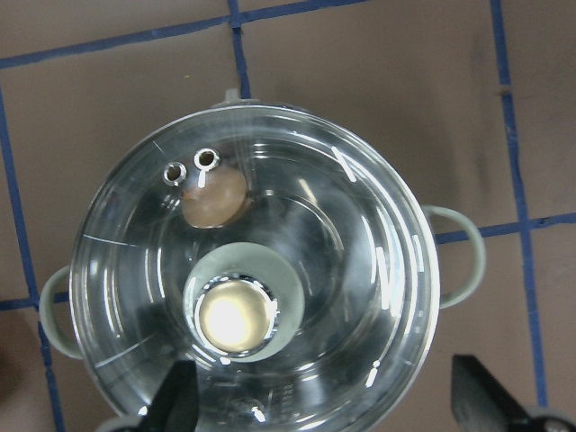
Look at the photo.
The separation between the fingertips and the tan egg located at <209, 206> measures 19.8 cm.
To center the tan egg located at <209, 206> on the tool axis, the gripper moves 7.7 cm to the left and 5.0 cm up.
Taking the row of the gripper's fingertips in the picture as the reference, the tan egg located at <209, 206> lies above it.
